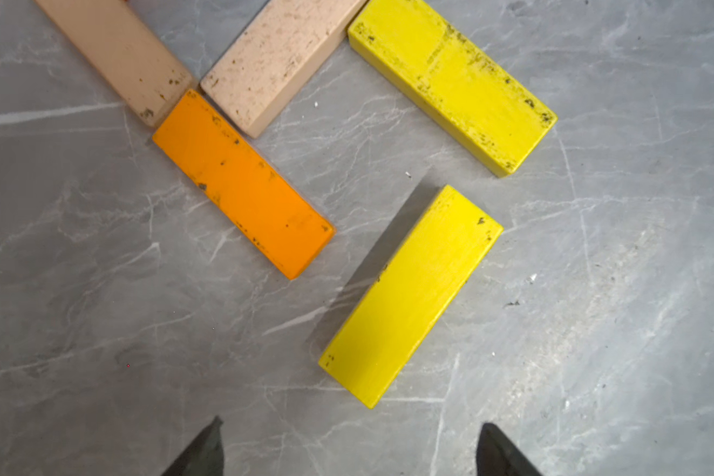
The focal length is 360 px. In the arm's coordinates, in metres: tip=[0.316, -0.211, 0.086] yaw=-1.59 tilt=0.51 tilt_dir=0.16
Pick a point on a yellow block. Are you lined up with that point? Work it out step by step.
Yellow block: at (411, 295)
Where the gripper would land: (367, 373)
Error right in the picture ≈ 0.018 m
Error up in the picture ≈ 0.030 m
Picture right, in the arm's axes = (cos(yaw), sin(yaw)) = (cos(-1.59), sin(-1.59)) = (-0.019, -1.000)
Picture up, in the arm's axes = (-sin(yaw), cos(yaw)) = (1.000, -0.019)
Move = error right × picture right + error up × picture up = 0.018 × (-0.019, -1.000) + 0.030 × (1.000, -0.019) = (0.030, -0.019) m
Target = tip + move = (0.316, -0.211) + (0.030, -0.019) = (0.346, -0.230) m
Length of the move = √(0.030² + (-0.019)²) = 0.036 m
Lined up (within 0.02 m)? 0.036 ≥ 0.02, so no
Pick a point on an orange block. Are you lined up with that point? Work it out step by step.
Orange block: at (244, 190)
Where the gripper would land: (367, 373)
Error right in the picture ≈ -0.052 m
Error up in the picture ≈ 0.073 m
Picture right, in the arm's axes = (cos(yaw), sin(yaw)) = (cos(-1.59), sin(-1.59)) = (-0.019, -1.000)
Picture up, in the arm's axes = (-sin(yaw), cos(yaw)) = (1.000, -0.019)
Move = error right × picture right + error up × picture up = -0.052 × (-0.019, -1.000) + 0.073 × (1.000, -0.019) = (0.074, 0.051) m
Target = tip + move = (0.316, -0.211) + (0.074, 0.051) = (0.390, -0.160) m
Length of the move = √(0.074² + 0.051²) = 0.090 m
Lined up (within 0.02 m)? 0.090 ≥ 0.02, so no
